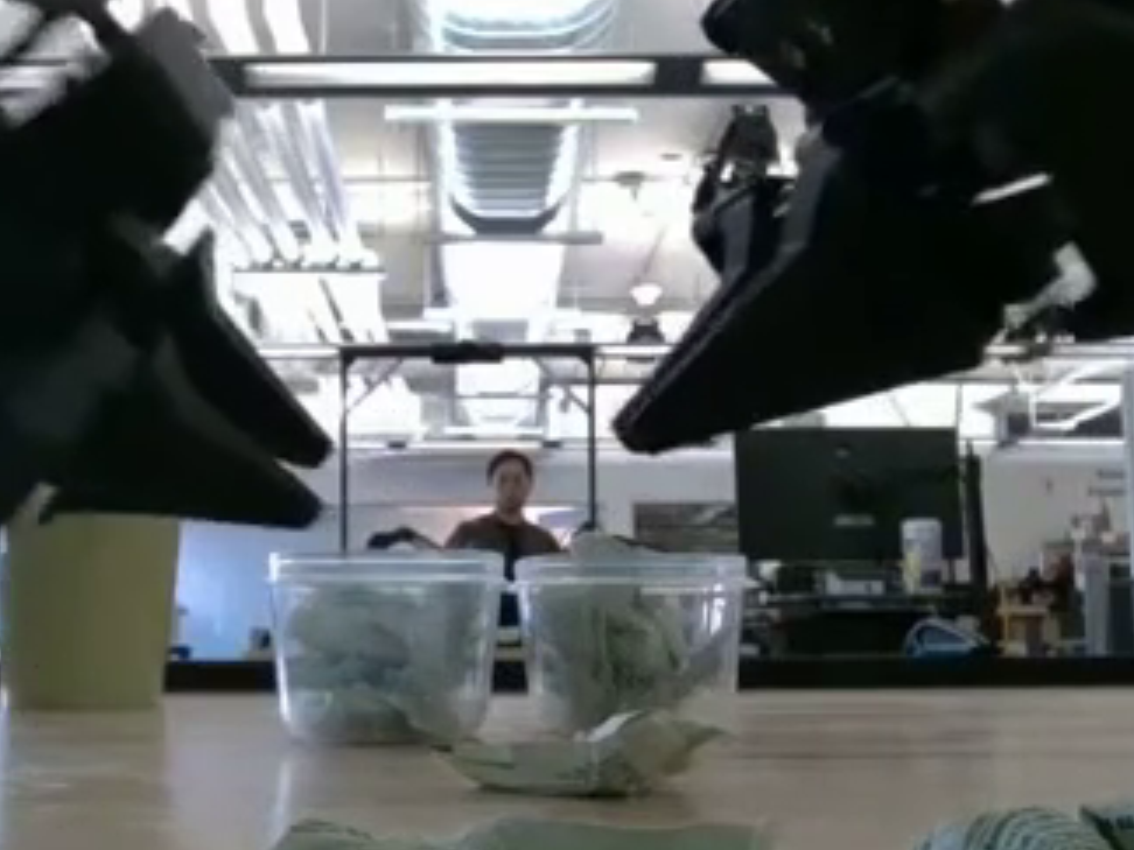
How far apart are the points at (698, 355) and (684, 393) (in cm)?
1.0
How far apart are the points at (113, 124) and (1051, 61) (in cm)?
20.0
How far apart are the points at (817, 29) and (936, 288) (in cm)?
7.5
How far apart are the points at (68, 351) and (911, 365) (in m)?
0.19
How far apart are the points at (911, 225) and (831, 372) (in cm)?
3.7
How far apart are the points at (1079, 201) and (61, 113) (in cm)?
21.9
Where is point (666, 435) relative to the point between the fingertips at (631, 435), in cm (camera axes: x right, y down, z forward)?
0.7, 0.1, -1.1
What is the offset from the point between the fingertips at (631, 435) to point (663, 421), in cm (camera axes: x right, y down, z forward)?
0.6, -0.3, -1.2
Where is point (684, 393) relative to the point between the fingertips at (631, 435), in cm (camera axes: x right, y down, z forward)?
1.1, -0.9, -1.4
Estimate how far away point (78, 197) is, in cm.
28.0
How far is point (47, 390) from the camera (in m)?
0.24
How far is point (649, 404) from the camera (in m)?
0.28
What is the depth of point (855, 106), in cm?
29.6
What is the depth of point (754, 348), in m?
0.27
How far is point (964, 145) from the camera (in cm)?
24.4
